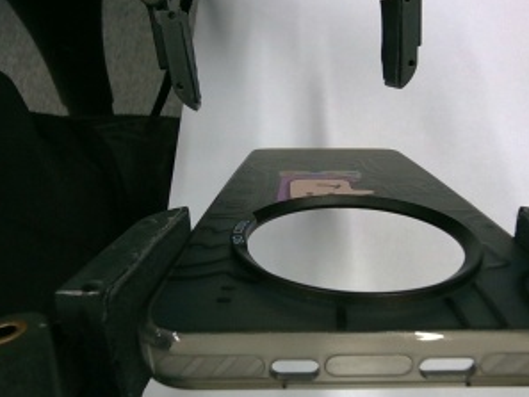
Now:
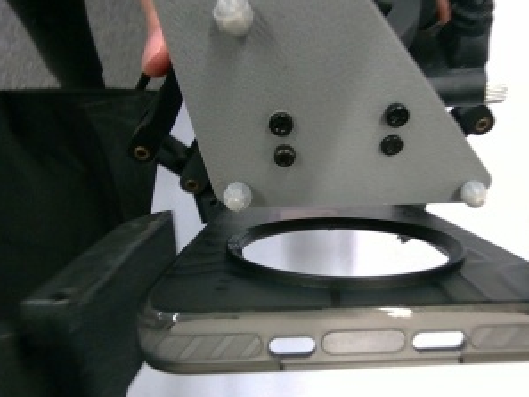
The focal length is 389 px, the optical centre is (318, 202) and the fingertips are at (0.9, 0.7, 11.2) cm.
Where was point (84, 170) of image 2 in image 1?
[99, 172]
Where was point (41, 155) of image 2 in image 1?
[62, 152]
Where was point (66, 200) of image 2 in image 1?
[83, 195]
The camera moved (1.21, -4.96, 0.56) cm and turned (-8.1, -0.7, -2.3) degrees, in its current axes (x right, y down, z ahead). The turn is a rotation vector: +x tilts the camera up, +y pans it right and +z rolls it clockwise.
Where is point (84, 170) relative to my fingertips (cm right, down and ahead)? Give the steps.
Match in image 1: (99, 172)
Lens distortion: small
With the camera's turn undone = (99, 172) rotated by (8.1, 0.7, 2.3) degrees = (103, 107)
Disparity in y = 107 − 170 = -63 px
Pixels from centre = 107 − 202 = -95 px
Depth = (focal length × move down − pixels from centre × move ahead) ÷ disparity = (389 × (-4.96) − (-95) × 0.56) ÷ (-63) = (-1929.44 − (-53.2)) ÷ (-63) = -1876.24 ÷ (-63) = 29.8 cm
Right of the camera ≈ -18.1 cm
Down from the camera ≈ -2.5 cm
Offset = (right, down, depth) − fingertips = (-18.1, -2.5, 29.8) − (0.9, 0.7, 11.2) = (-19.0, -3.2, 18.6) cm
Between the fingers? no
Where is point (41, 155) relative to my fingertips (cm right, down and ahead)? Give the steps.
Match in image 1: (62, 152)
Lens distortion: small
With the camera's turn undone = (62, 152) rotated by (8.1, 0.7, 2.3) degrees = (64, 85)
Disparity in y = 85 − 155 = -70 px
Pixels from centre = 85 − 202 = -117 px
Depth = (focal length × move down − pixels from centre × move ahead) ÷ disparity = (389 × (-4.96) − (-117) × 0.56) ÷ (-70) = (-1929.44 − (-65.52)) ÷ (-70) = -1863.92 ÷ (-70) = 26.6 cm
Right of the camera ≈ -19.1 cm
Down from the camera ≈ -3.2 cm
Offset = (right, down, depth) − fingertips = (-19.1, -3.2, 26.6) − (0.9, 0.7, 11.2) = (-20.0, -3.9, 15.4) cm
Between the fingers? no
